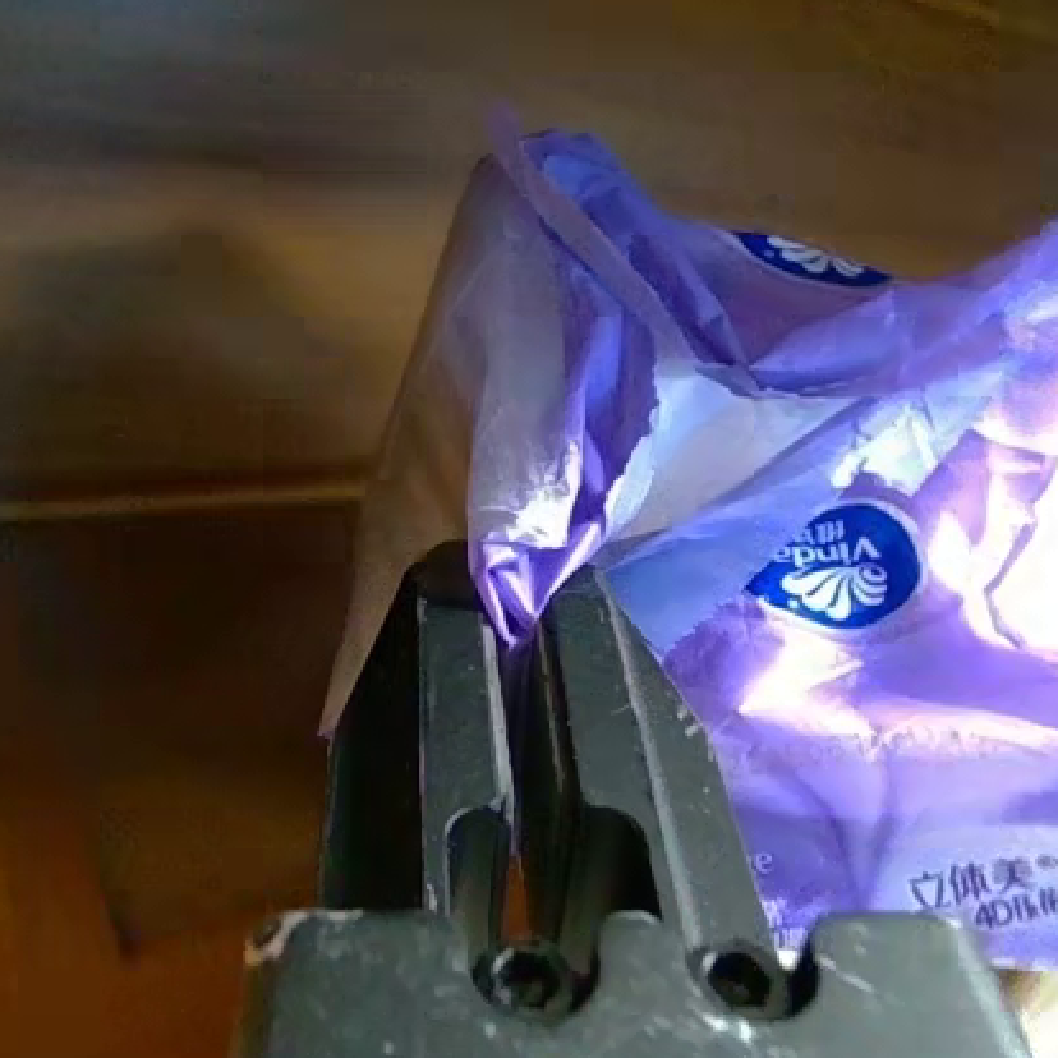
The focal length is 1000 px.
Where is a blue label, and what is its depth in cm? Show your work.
Location: (849, 571)
Edge pixels: (798, 615), (905, 520)
Apparent size = sqrt((905 - 798)**2 + (615 - 520)**2) = 143 px
Real size ~ 1.8 cm
Depth = focal length * real size / apparent size = 1000 * 1.8 / 143 = 12.6 cm
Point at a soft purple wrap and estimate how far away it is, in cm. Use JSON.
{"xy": [918, 527], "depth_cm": 12.2}
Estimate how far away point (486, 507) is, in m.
0.093
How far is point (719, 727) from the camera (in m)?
0.120
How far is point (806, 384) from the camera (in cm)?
11.4
